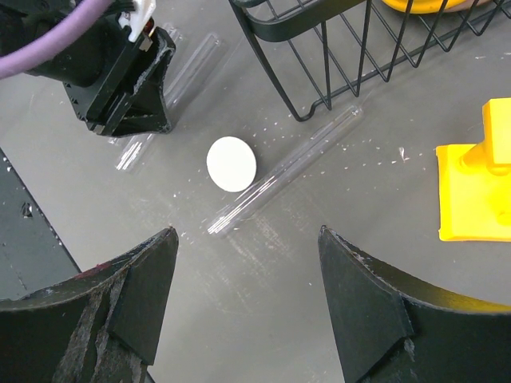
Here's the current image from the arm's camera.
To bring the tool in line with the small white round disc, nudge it left.
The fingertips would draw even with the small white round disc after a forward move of one hundred thirty-two millimetres.
